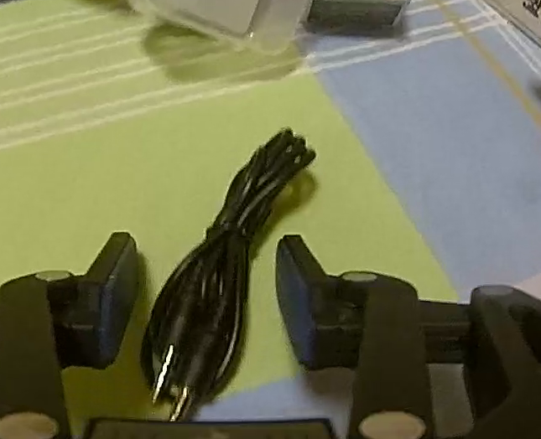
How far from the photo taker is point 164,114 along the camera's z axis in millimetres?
202

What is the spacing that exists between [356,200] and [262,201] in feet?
0.108

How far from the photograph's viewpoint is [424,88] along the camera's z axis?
0.218 metres

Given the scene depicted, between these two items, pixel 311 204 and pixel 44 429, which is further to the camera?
pixel 311 204

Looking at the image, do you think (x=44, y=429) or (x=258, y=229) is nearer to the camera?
(x=44, y=429)

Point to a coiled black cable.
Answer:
[216, 260]

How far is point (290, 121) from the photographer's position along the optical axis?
0.205m

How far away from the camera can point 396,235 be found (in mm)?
187

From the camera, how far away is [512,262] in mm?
184

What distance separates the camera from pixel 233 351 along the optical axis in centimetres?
15.4

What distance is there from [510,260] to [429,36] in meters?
0.097

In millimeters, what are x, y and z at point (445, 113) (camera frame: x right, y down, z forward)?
(62, -36, 213)

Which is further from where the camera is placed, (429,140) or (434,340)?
(429,140)

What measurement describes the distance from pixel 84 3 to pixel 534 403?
215mm

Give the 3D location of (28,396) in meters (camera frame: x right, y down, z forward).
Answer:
(-0.028, 0.022, 0.070)

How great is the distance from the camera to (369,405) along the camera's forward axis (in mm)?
72

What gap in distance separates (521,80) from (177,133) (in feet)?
0.433

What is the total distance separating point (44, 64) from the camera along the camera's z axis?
20.7 cm
